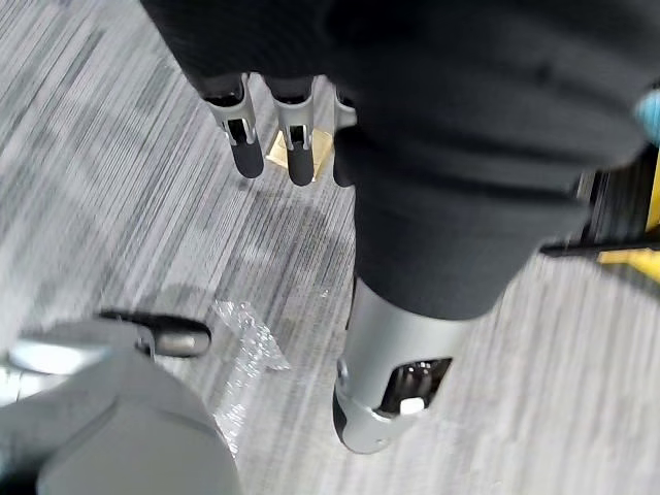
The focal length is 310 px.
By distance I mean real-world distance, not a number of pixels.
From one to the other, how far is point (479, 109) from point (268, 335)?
636 mm

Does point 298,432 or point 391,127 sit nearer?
point 391,127

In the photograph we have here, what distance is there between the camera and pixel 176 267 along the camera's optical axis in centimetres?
62.2

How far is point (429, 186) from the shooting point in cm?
6.2

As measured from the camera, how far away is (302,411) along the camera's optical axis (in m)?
0.638

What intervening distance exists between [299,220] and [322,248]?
80 millimetres

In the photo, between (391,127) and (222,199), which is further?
(222,199)

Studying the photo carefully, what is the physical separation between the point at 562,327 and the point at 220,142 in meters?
0.910

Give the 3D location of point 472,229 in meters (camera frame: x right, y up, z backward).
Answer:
(0.028, 0.005, -0.065)

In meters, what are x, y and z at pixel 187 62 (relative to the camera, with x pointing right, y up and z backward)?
(-0.035, 0.044, -0.071)

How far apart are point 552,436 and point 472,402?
9.34 inches

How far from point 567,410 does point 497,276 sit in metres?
0.909

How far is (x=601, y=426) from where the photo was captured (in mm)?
763

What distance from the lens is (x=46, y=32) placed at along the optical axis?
65.2 centimetres

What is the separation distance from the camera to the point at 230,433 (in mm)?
602

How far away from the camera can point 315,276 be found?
2.234 ft

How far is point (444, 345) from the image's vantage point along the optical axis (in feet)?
0.308

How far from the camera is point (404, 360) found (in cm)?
9.7

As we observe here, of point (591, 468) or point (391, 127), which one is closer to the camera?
point (391, 127)

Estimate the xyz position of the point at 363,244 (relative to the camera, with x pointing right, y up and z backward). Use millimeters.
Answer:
(7, 3, -84)
